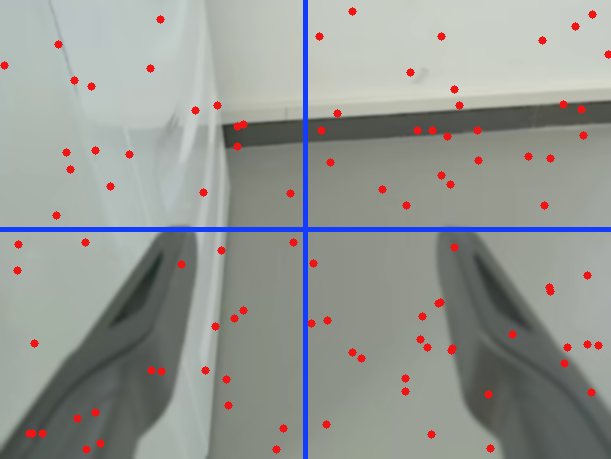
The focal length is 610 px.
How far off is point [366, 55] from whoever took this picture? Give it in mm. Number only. 915
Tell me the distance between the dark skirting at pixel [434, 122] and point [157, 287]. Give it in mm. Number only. 941
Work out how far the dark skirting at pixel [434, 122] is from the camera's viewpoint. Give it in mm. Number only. 988
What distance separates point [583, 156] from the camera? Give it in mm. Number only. 953
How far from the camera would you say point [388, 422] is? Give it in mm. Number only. 622
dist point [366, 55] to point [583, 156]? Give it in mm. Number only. 377
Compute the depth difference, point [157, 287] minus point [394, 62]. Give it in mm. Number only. -828
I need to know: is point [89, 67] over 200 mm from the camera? Yes.
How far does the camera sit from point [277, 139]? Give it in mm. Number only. 1012
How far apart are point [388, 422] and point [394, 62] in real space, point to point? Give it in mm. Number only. 543
